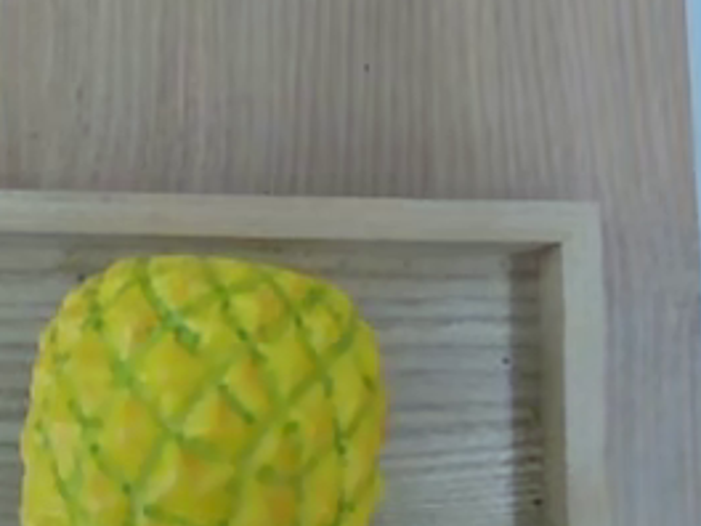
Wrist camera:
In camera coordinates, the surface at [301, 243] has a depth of 19.9 centimetres.
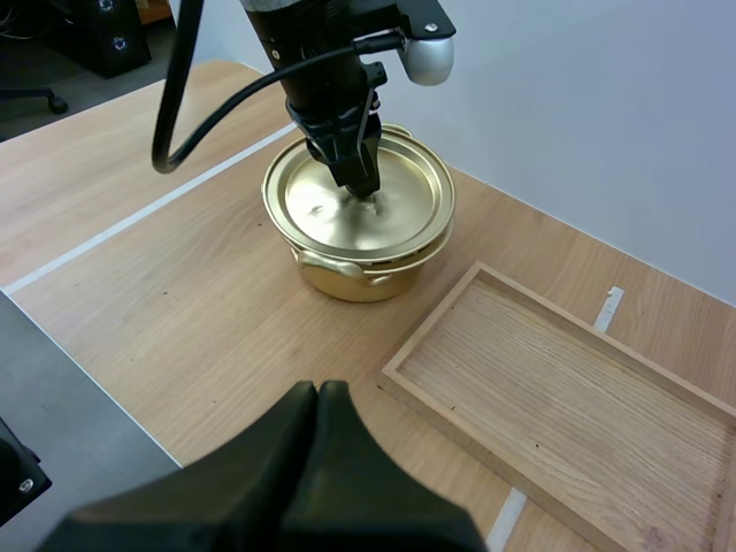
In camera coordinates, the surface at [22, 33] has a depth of 220.7 centimetres.
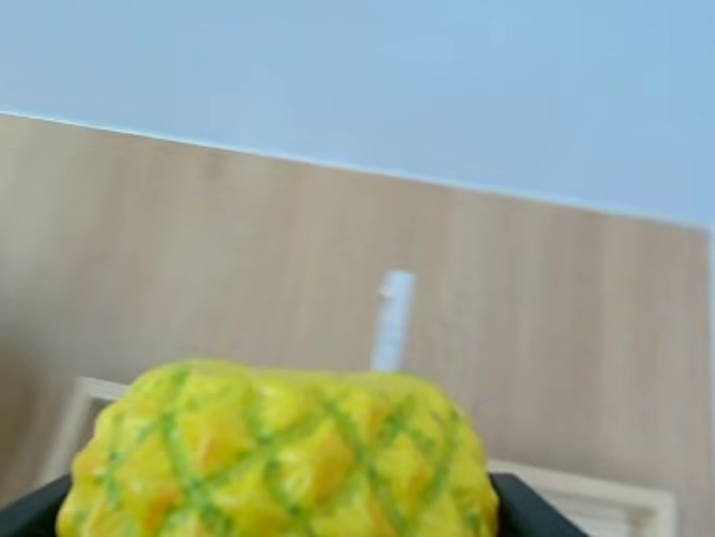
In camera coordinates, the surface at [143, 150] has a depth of 42.9 centimetres.
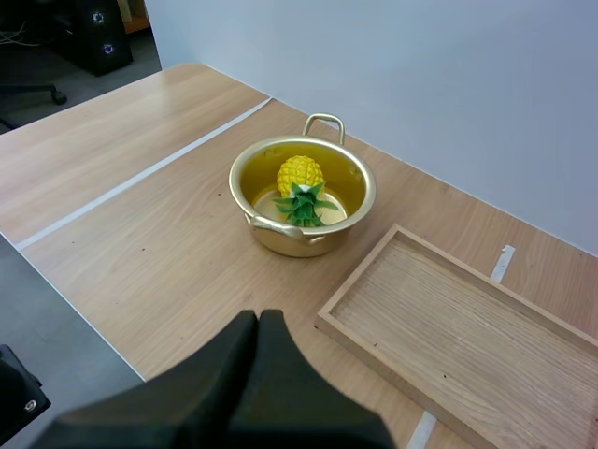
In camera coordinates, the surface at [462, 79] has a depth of 43.7 centimetres.
